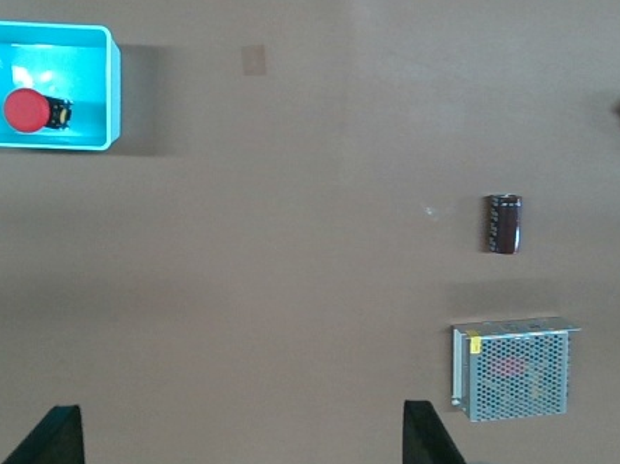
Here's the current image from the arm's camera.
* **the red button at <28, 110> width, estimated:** 0.037 metres.
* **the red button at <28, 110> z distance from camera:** 0.473 metres.
